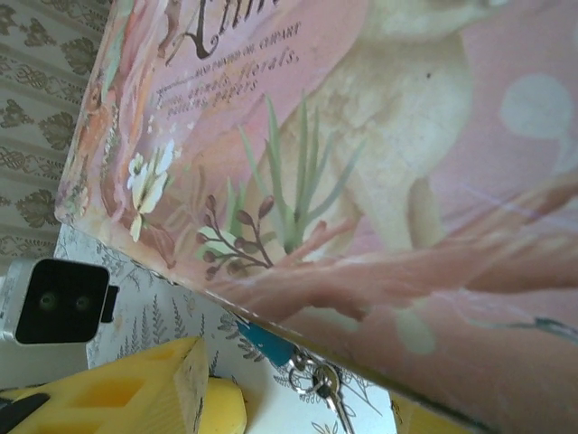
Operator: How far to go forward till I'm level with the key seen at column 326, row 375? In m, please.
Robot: 0.038 meters.
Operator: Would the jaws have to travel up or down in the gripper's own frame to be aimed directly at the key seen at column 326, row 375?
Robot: Down.
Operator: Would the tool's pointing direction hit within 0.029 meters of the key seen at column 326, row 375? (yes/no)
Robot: No.
